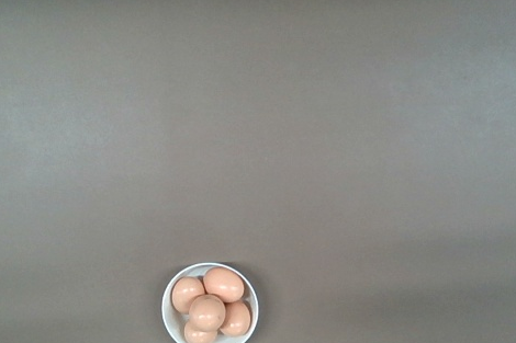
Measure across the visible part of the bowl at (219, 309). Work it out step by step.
Actual size ≈ 12.1 cm
Edges: (161, 309), (258, 309)
Size in pixels = 258 - 161 = 97 px
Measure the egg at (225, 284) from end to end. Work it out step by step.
Actual size ≈ 5.0 cm
Edges: (206, 274), (242, 294)
Size in pixels = sqrt((242 - 206)^2 + (294 - 274)^2) = 41 px
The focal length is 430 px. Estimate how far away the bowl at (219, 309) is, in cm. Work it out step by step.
Distance from the camera = focal length * actual size / size in pixels = 430 * 12.1 / 97 = 53.6 cm
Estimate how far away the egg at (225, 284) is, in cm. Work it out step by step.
Distance from the camera = focal length * actual size / size in pixels = 430 * 5.0 / 41 = 52.4 cm
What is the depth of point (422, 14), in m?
0.51
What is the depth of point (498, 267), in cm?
54.9
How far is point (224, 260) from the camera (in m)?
0.56
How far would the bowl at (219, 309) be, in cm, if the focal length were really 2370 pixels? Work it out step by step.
Distance from the camera = focal length * actual size / size in pixels = 2370 * 12.1 / 97 = 295.6 cm
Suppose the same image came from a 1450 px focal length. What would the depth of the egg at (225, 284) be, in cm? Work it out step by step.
Distance from the camera = focal length * actual size / size in pixels = 1450 * 5.0 / 41 = 176.8 cm
